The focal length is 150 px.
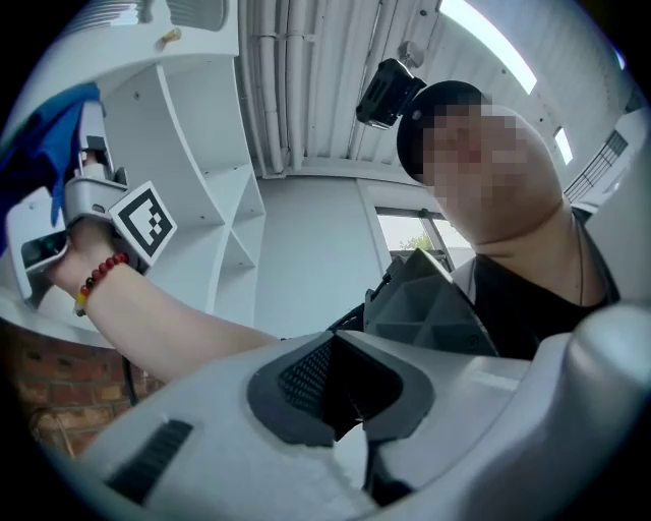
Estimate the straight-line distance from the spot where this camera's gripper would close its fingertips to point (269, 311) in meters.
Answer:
0.888

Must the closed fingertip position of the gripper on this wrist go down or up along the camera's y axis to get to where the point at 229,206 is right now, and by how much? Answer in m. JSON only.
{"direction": "up", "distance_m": 0.219}

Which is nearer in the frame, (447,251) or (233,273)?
(233,273)

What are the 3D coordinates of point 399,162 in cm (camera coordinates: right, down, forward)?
(82.5, -112.8, 152.3)

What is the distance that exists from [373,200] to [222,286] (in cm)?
167.3

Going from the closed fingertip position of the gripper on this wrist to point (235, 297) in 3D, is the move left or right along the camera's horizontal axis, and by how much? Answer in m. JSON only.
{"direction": "left", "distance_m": 0.387}

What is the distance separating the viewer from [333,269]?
1046 mm

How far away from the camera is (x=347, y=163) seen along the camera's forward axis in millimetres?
1443

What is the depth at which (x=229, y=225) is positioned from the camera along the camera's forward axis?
39.3cm

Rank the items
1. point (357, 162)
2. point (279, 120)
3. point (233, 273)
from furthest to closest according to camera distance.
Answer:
point (357, 162) > point (279, 120) > point (233, 273)

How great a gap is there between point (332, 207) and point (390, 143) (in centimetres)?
98.8

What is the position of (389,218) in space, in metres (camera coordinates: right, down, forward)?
(0.735, -0.496, 1.753)

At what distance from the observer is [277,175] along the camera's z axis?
3.895 ft

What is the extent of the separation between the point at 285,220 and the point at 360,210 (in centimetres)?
66.6

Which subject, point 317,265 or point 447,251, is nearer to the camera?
point 317,265

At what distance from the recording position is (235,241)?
0.455m

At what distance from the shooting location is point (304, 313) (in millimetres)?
895

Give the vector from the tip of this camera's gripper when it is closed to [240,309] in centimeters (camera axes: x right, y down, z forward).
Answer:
(-35.6, 14.8, 43.9)

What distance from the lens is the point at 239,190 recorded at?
1.503ft

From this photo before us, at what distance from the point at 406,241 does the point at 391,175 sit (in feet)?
2.456

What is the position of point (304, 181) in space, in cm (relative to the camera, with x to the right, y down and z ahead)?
(-23.5, -78.1, 144.1)

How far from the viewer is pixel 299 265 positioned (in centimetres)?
103.4

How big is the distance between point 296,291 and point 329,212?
2.371 feet

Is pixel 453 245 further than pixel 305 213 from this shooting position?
Yes

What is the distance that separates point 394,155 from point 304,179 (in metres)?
1.044

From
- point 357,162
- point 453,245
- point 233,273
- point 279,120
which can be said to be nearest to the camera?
point 233,273

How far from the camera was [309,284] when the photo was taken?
982 mm
